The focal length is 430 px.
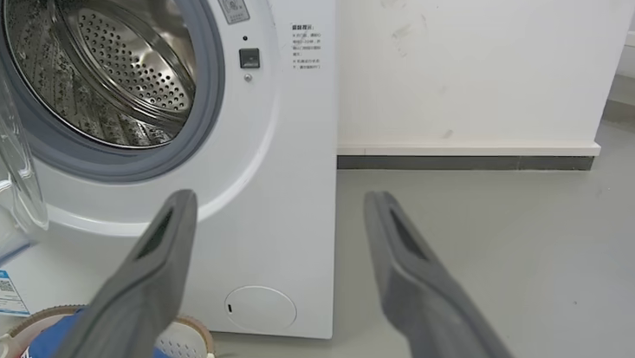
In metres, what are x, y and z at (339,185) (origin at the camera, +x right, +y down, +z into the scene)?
(0.053, 0.015, 1.150)

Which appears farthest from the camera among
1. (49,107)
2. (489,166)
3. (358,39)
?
(489,166)

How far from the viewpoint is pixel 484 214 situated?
104.0cm

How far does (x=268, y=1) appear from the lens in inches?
17.11

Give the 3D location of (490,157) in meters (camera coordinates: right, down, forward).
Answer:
(0.449, -0.058, 1.174)

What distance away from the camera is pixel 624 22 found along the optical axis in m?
0.995

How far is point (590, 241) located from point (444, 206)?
0.981 ft

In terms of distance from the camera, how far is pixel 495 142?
1155 mm

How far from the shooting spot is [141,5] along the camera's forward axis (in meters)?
0.800

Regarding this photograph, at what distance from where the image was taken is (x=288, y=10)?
430 millimetres

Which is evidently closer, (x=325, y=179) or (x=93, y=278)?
(x=325, y=179)

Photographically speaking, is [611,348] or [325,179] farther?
[611,348]

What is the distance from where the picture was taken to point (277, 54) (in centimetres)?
45.9

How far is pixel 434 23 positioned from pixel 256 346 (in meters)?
0.788

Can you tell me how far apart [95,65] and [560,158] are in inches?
45.28

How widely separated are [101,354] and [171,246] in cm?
2.7

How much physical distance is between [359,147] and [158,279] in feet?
3.622

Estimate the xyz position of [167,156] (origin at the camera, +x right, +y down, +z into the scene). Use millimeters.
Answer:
(-197, -30, 545)

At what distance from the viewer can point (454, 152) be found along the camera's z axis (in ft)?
3.806

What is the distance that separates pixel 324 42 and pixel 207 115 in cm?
16.9

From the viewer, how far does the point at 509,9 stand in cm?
98.6

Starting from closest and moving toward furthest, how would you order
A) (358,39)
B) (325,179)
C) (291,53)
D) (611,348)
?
(291,53)
(325,179)
(611,348)
(358,39)

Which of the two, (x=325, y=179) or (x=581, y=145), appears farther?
(x=581, y=145)
